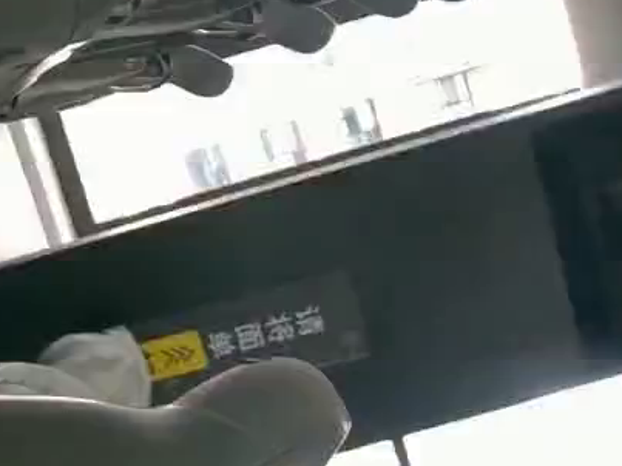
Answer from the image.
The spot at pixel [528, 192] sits 315 millimeters from the camera.
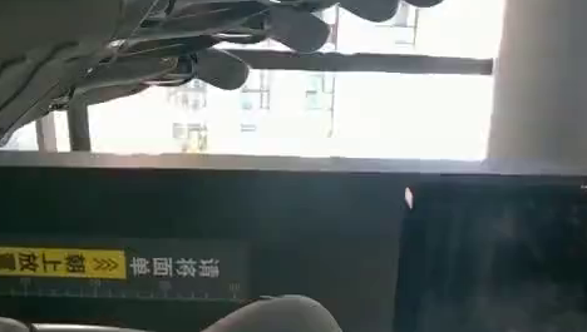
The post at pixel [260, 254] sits 343 millimeters from the camera.
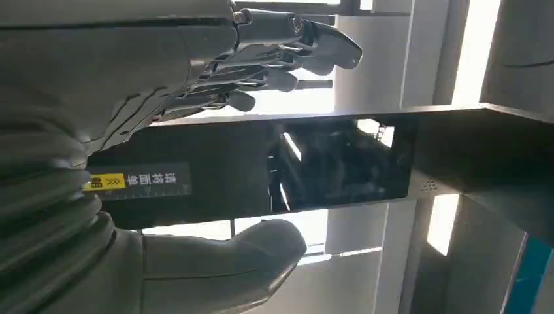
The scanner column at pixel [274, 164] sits 374 millimeters from the camera.
